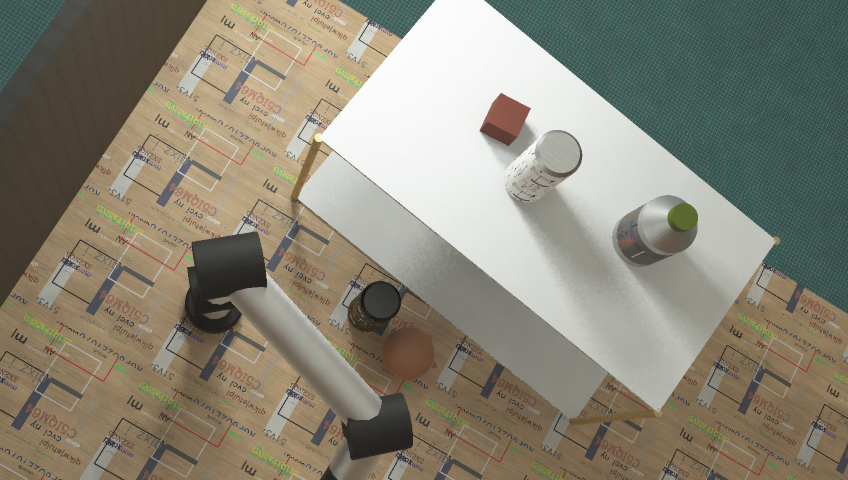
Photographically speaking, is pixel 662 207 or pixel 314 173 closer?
pixel 662 207

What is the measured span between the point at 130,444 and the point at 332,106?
0.545 meters

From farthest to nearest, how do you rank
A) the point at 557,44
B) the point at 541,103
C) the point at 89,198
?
the point at 557,44, the point at 89,198, the point at 541,103

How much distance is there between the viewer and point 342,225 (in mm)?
1655

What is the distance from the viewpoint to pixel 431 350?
1.593 meters

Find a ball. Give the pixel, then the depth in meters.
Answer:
(408, 353), 1.573 meters

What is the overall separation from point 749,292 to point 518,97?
0.573m

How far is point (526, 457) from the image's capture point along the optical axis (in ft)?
5.419

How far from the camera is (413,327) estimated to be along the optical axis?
5.285 feet

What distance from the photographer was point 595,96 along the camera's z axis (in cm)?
143.0

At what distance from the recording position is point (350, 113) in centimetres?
136.5

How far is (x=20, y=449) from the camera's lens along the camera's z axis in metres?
1.522

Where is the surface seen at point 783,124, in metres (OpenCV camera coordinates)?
(0.796, -0.256, 2.609)

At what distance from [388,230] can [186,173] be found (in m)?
0.292

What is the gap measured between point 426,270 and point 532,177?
1.332ft

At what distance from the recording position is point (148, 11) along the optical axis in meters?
1.397

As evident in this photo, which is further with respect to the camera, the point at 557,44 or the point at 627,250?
the point at 557,44

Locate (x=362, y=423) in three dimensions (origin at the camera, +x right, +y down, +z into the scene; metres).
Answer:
(-0.063, 0.189, 1.214)
